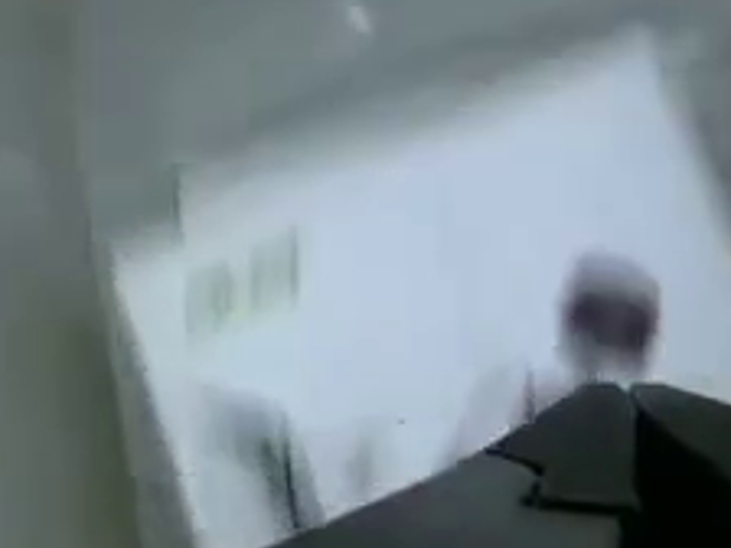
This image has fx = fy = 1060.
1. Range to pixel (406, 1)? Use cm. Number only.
19.5
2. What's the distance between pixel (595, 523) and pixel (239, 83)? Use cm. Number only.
14.8
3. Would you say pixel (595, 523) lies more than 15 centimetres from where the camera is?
No
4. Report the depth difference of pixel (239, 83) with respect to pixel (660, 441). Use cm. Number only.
11.3
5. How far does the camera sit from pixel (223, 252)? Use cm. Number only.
17.5
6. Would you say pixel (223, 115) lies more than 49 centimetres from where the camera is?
No
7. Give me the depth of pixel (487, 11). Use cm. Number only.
19.2
